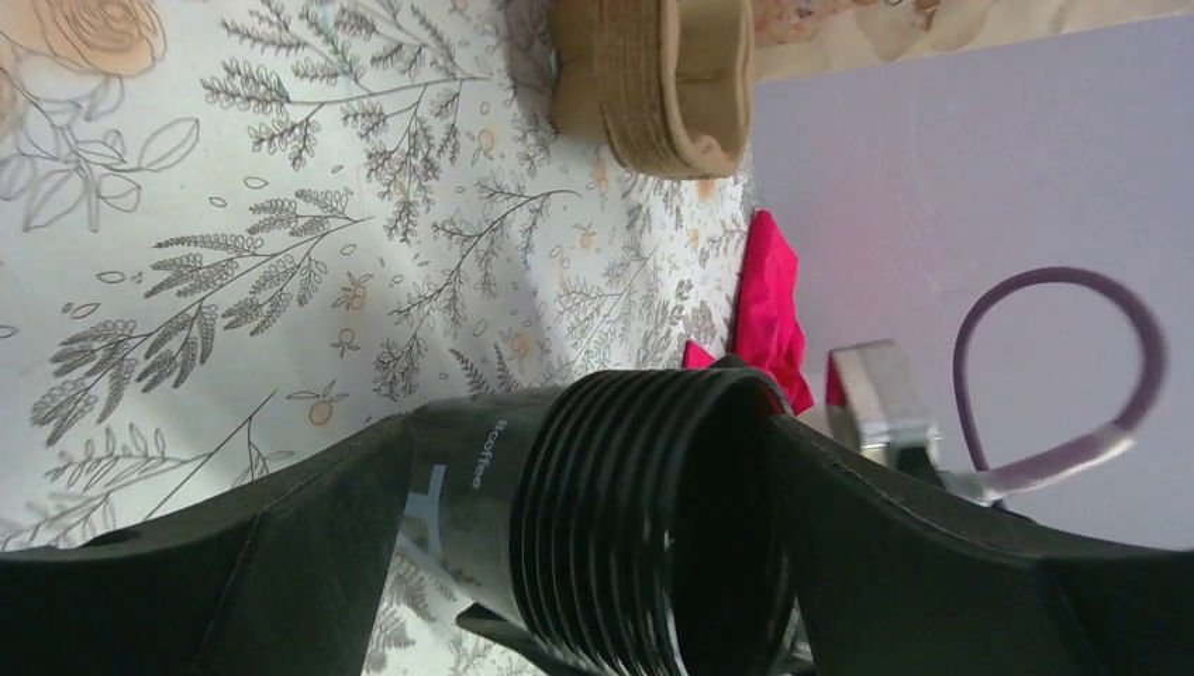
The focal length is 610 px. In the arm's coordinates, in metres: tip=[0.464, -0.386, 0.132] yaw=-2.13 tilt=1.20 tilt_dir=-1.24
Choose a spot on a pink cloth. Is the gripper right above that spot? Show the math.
Pink cloth: pixel (769, 337)
Going straight down, the gripper lands at: (591, 420)
Gap right in the image ≈ 0.426 m
Gap up in the image ≈ -0.001 m
Image right, in the arm's axes = (cos(yaw), sin(yaw)) = (cos(-2.13), sin(-2.13)) = (-0.531, -0.848)
Image up, in the arm's axes = (-sin(yaw), cos(yaw)) = (0.848, -0.531)
Move = gap right × image right + gap up × image up = 0.426 × (-0.531, -0.848) + (-0.001) × (0.848, -0.531) = (-0.227, -0.361) m
New position = tip + move = (0.464, -0.386) + (-0.227, -0.361) = (0.237, -0.747) m
Distance to move = √((-0.227)² + (-0.361)²) = 0.426 m
Lined up (within 0.02 m)? 0.426 ≥ 0.02, so no
